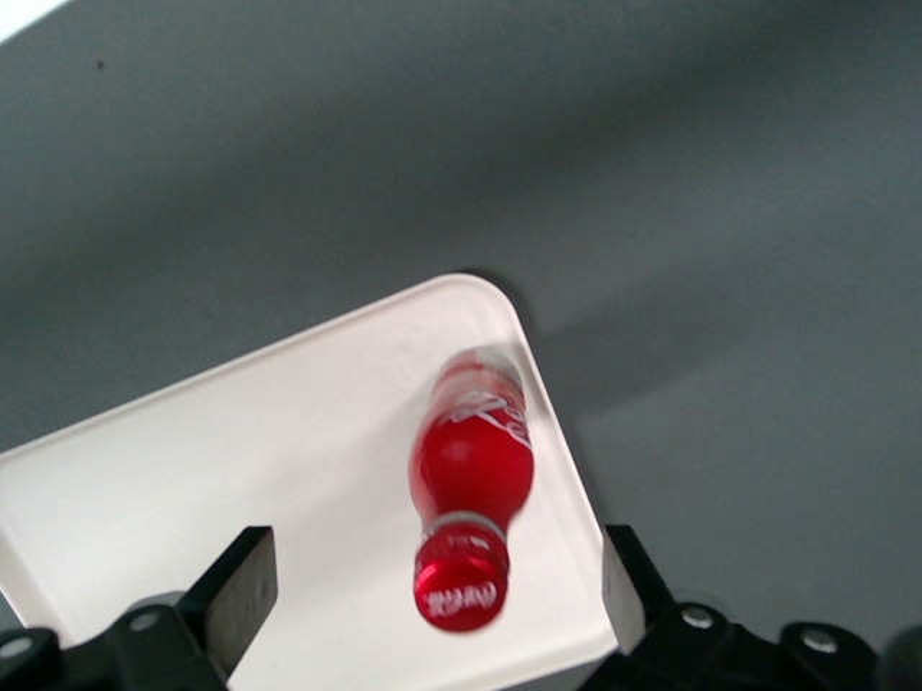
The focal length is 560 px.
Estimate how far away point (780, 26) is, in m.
0.287
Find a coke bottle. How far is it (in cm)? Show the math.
Location: (471, 464)
Endpoints: (410, 480), (524, 506)
Apparent span = sqrt((524 - 410)**2 + (506 - 480)**2) = 117 px
Actual span ~ 4.8 cm
Depth = focal length * actual span / apparent span = 560 * 4.8 / 117 = 23.0 cm
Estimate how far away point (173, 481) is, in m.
0.347
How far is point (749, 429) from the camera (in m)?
0.335
